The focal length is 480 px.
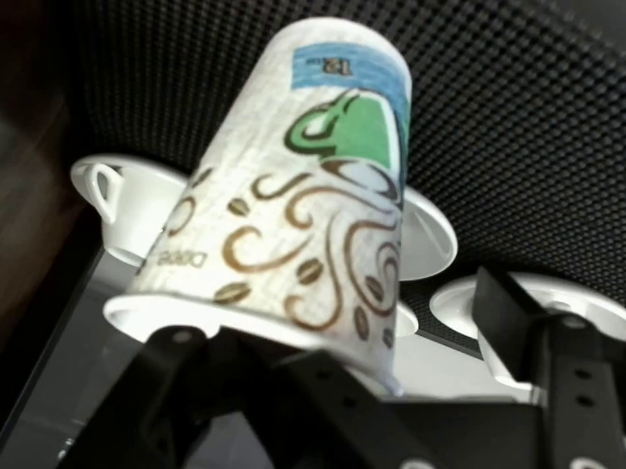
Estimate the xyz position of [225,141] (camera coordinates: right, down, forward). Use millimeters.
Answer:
(-28, -30, 153)

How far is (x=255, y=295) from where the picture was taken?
0.385 ft

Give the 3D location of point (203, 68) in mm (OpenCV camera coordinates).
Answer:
(-47, -71, 204)

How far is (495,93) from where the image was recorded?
17.9 centimetres

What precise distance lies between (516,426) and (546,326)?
4.5 cm

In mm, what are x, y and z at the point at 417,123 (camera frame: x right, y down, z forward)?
(43, -46, 201)

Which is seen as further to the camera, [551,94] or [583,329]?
[551,94]

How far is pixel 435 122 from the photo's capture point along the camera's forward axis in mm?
197

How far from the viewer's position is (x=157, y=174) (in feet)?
0.897

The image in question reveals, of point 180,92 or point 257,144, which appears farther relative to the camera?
point 180,92

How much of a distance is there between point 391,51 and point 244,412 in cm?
12.9

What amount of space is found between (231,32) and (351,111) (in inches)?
2.62

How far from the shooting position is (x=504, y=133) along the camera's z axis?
194 mm

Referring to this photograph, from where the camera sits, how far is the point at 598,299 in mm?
268

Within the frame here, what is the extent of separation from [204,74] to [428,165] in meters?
0.108

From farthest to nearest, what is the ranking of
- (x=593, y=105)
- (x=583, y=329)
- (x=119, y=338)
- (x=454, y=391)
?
1. (x=454, y=391)
2. (x=119, y=338)
3. (x=593, y=105)
4. (x=583, y=329)

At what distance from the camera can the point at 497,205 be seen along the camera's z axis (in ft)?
0.772

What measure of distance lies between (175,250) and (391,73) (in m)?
0.097

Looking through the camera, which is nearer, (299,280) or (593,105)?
(299,280)

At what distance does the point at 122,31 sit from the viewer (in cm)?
19.8

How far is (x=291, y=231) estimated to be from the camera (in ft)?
0.416

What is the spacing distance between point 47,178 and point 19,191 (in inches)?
1.27

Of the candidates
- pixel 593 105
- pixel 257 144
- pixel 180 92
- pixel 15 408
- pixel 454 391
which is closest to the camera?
pixel 257 144
